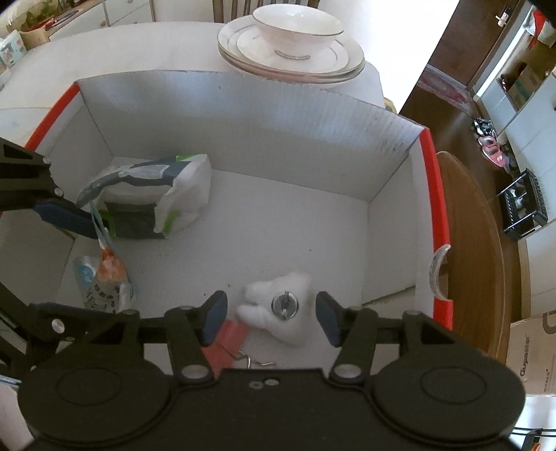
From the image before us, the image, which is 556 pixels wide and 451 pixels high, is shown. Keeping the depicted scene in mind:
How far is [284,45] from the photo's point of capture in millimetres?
253

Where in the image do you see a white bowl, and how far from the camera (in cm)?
(298, 27), 25.1 cm

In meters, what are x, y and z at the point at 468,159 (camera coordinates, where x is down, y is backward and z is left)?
(-0.556, -1.420, -1.431)

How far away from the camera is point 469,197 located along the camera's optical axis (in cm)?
24.3

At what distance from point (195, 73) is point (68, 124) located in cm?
11.9

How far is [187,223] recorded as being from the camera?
0.207 meters

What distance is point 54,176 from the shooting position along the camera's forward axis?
15.1cm

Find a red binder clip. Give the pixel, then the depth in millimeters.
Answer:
[226, 341], 162 millimeters

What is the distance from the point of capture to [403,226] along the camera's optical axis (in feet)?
0.524

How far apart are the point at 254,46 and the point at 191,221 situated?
26.3cm

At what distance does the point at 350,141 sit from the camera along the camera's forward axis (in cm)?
17.5

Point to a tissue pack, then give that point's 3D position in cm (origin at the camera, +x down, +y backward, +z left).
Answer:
(152, 197), at (-2.7, -16.7, 8.4)

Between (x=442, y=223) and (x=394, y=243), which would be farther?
(x=394, y=243)

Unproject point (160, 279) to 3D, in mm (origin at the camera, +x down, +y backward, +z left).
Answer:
(35, -196, 92)

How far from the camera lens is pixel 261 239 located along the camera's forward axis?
218mm

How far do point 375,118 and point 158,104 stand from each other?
160 millimetres

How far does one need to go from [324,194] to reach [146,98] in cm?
17.9

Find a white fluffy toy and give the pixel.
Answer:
(278, 308)

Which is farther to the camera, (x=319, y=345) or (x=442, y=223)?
(x=319, y=345)

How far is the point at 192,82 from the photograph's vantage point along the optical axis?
14.9 centimetres

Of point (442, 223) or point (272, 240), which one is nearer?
point (442, 223)
